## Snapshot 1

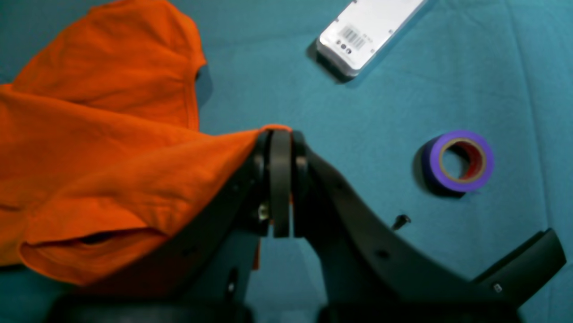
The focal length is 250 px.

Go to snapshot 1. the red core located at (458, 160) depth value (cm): 22
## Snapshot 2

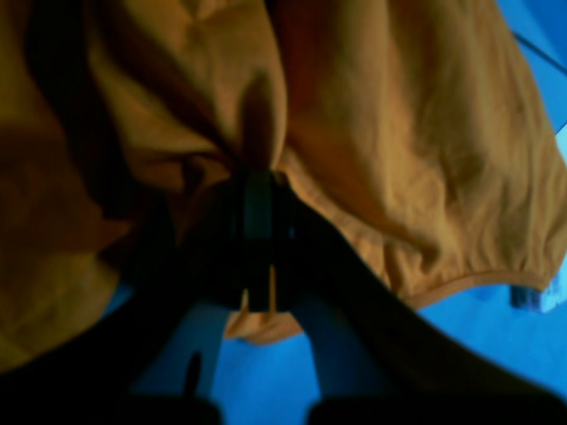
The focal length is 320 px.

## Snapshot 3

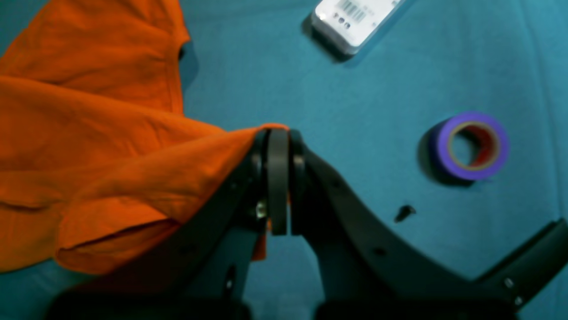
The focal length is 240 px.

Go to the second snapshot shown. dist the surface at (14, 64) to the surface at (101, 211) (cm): 6
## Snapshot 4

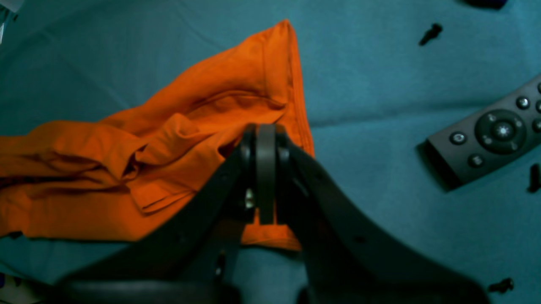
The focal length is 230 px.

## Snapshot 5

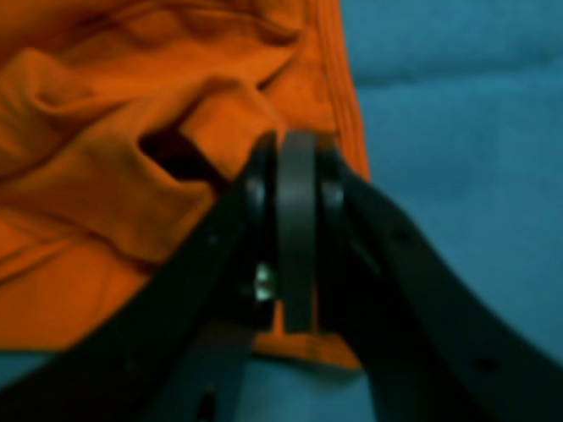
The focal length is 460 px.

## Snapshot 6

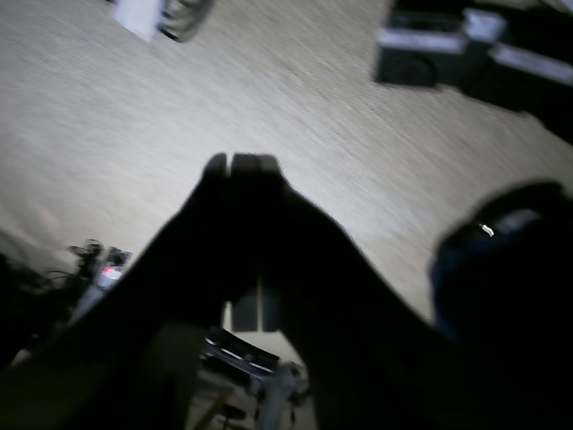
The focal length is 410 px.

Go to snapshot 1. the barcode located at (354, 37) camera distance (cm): 21
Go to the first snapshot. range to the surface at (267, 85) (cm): 23
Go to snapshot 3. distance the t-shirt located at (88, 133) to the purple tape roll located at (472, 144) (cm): 31
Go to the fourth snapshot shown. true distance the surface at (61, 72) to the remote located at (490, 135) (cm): 50
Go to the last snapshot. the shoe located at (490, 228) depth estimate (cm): 75
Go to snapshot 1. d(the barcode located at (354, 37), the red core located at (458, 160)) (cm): 14
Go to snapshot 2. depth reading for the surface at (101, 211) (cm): 12
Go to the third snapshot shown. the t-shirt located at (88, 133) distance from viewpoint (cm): 19
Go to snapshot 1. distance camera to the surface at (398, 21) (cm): 21
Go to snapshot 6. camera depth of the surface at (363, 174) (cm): 76
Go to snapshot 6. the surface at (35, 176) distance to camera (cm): 104
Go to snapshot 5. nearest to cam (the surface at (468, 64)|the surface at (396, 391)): surface at (396, 391)
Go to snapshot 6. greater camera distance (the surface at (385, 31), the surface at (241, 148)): surface at (241, 148)
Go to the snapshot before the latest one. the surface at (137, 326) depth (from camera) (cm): 7
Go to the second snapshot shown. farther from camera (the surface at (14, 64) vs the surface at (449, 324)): surface at (449, 324)
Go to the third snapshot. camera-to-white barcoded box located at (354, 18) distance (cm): 19
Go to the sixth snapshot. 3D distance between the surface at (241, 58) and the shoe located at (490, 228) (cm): 52
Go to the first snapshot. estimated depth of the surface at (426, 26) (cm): 23
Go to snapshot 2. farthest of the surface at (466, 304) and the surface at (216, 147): surface at (466, 304)
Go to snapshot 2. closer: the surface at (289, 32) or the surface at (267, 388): surface at (289, 32)
